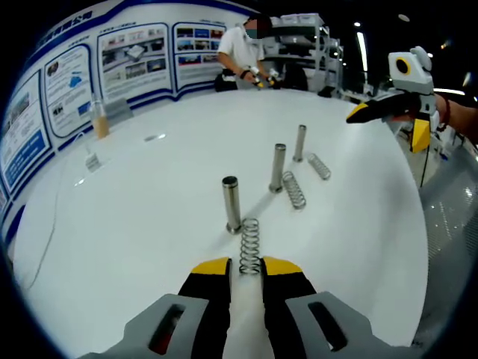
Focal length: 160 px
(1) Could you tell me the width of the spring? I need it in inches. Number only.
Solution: 0.6
